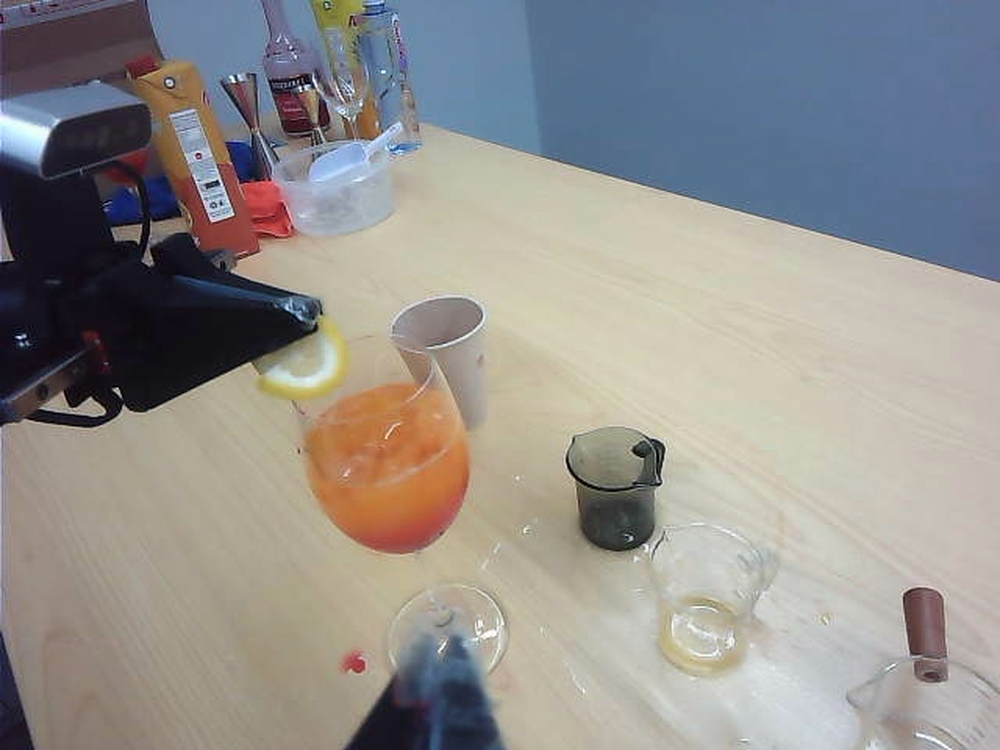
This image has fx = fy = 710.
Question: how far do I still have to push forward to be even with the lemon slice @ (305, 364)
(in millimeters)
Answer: 215 mm.

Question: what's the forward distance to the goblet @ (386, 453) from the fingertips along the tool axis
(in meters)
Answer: 0.186 m.

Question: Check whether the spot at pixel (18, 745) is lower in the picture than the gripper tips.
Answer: Yes.

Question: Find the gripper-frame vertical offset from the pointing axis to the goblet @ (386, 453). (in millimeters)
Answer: Down: 113 mm.

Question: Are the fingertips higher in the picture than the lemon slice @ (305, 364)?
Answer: No.

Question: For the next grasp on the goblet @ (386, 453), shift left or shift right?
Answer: Left.

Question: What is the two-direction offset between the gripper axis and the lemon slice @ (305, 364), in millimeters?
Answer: Left: 89 mm; down: 85 mm.

